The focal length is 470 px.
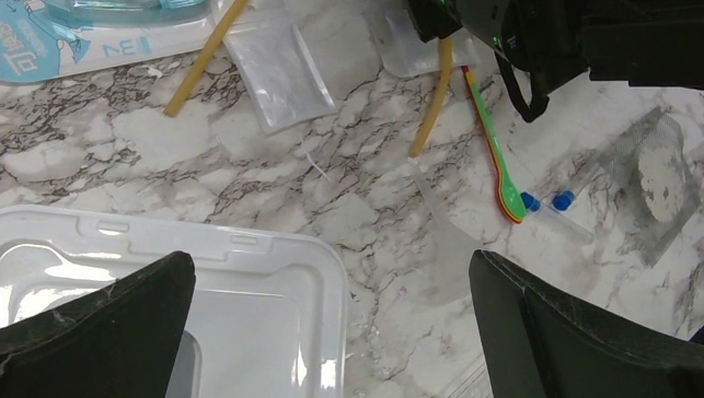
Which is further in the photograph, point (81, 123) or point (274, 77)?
point (274, 77)

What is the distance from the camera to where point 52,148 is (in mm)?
272

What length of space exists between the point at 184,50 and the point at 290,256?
0.497ft

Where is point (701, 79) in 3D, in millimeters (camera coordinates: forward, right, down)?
(179, 134, -46)

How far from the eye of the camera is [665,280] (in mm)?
455

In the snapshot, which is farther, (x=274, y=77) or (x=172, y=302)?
(x=274, y=77)

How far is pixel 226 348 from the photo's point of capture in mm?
274

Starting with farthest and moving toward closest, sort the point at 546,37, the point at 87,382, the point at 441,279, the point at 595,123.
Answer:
the point at 595,123 → the point at 441,279 → the point at 546,37 → the point at 87,382

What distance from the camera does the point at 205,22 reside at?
319mm

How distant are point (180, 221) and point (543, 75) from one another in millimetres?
217

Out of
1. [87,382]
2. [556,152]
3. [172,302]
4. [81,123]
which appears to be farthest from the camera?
[556,152]

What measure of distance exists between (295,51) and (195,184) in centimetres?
12.1

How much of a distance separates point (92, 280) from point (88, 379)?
0.624 feet

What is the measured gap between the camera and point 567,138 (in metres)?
0.440

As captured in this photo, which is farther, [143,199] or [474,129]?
[474,129]

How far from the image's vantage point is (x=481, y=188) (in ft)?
1.275

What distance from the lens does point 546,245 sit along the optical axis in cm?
40.4

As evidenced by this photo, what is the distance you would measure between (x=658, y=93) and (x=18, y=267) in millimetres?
592

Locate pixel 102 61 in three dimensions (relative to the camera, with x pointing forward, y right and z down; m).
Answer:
(0.290, -0.152, -0.084)

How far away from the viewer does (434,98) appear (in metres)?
0.387

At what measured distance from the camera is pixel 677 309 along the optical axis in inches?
17.83

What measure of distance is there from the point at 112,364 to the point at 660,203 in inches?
19.57

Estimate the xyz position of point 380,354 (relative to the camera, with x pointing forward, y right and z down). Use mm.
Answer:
(325, 20, 107)
